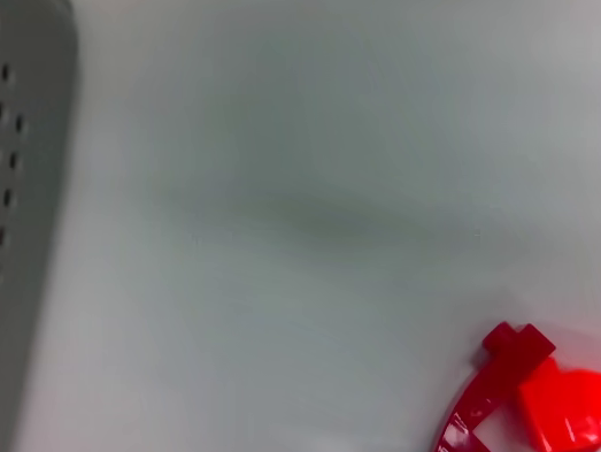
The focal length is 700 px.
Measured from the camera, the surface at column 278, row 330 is 20.6cm away.
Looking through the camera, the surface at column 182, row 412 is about 20.6cm away.
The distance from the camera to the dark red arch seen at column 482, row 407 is 18.6cm.
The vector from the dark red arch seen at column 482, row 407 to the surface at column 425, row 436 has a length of 2.0cm.
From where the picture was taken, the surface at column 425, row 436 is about 19.6cm away.
